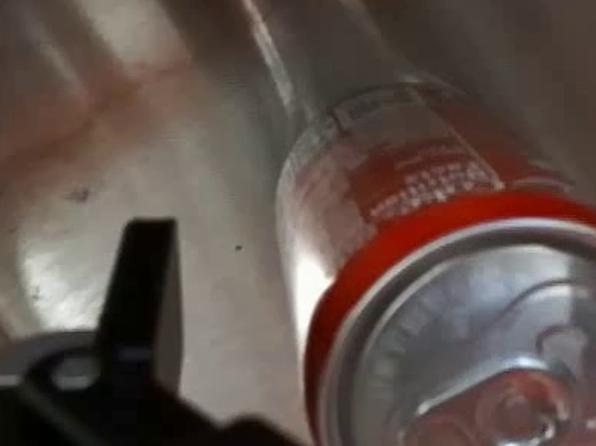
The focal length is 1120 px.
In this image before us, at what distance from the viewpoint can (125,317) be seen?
12.9 centimetres

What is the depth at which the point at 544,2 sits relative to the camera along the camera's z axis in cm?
22.3

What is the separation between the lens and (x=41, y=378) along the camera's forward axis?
0.115 m

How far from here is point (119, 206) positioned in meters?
0.230

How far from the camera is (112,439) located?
0.105 meters
